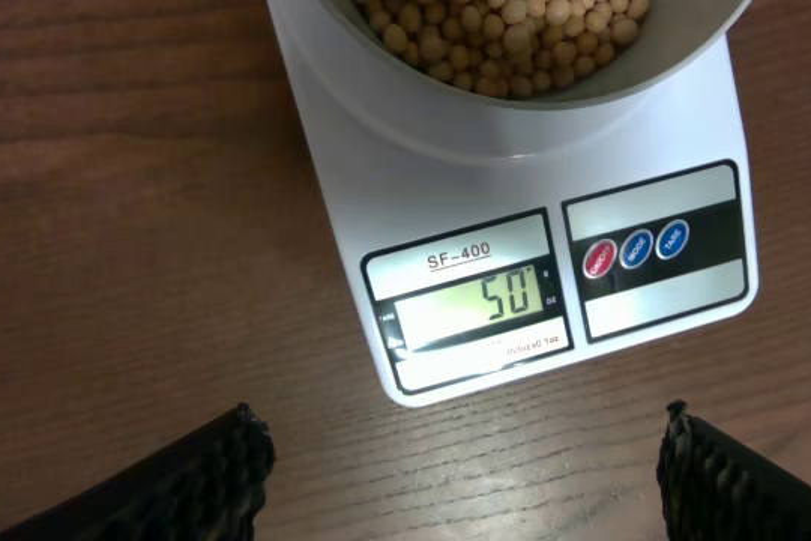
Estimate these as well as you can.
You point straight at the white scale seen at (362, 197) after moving 3.6 centimetres left and 2.2 centimetres up.
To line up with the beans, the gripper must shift right.
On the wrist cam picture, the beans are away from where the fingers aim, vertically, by 7.1 centimetres up.
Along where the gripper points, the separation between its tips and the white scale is 8.8 centimetres.
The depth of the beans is 13.4 centimetres.
